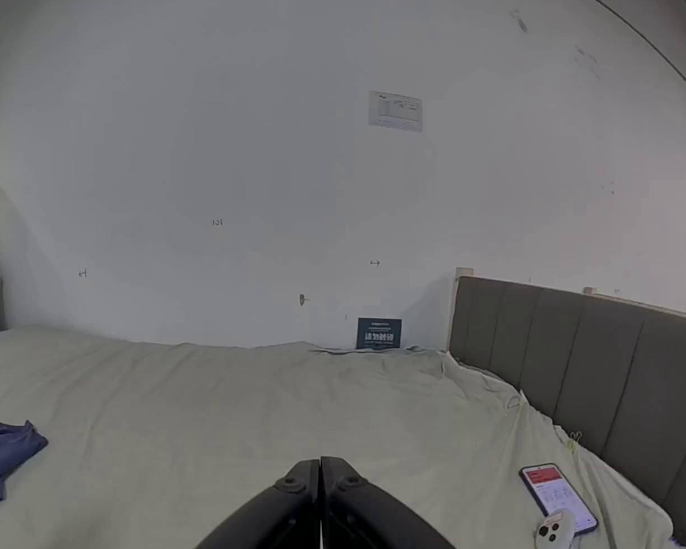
i need the depth for pixel [237, 323]
Roughly is fine. Tell me briefly.
1.17 metres or so.

What depth would a depth sensor at the camera report for pixel [378, 378]? Roughly is fine. Tell me briefly.
0.83 metres, roughly.

Compute the depth of pixel [152, 505] in camera coordinates. Roughly is fine. Answer in a sentence.
It's about 0.29 metres away.

